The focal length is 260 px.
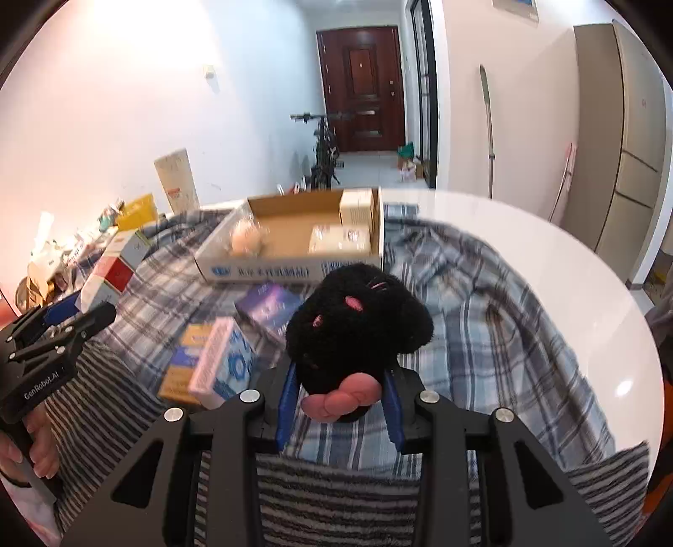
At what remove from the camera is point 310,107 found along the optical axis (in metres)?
2.675

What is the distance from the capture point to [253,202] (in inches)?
17.16

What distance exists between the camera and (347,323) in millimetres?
94

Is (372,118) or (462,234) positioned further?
(372,118)

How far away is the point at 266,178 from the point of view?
1.809 meters

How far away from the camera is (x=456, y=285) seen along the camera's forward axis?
0.249 metres

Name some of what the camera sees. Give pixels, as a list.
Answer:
- cardboard tray (218,253)

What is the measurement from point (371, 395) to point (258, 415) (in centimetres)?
4.3

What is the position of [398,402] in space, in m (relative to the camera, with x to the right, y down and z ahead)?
(0.020, 0.039, 0.075)

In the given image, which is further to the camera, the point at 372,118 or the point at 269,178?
the point at 372,118

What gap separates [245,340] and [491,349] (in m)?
0.223

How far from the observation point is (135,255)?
0.169 meters

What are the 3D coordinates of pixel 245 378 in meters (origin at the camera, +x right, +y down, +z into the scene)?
(-0.074, 0.080, 0.193)

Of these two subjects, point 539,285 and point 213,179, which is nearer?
point 539,285

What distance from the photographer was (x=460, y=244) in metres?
0.287

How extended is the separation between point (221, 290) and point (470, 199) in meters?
0.492

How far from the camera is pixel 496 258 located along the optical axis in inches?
9.82

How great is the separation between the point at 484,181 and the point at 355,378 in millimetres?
1613
